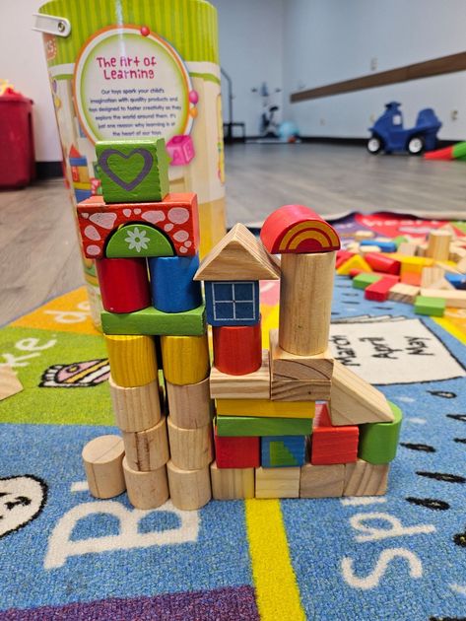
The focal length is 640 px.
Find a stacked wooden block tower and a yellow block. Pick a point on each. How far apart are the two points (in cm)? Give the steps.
Stacked wooden block tower: pixel (246, 379), depth ~ 39.4 cm
Yellow block: pixel (265, 408), depth ~ 40.4 cm
Gap across the image ~ 2.3 cm
Depth gap = 40.4 - 39.4 = 1.0 cm
Distance = sqrt(gap across the image**2 + depth gap**2) = sqrt(2.3**2 + 1.0**2) = 2.5 cm
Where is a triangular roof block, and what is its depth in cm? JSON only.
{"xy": [238, 259], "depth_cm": 36.3}
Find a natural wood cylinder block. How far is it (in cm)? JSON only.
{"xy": [305, 302], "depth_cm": 37.4}
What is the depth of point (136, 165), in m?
0.358
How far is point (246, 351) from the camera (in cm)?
39.3
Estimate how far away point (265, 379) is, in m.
0.394
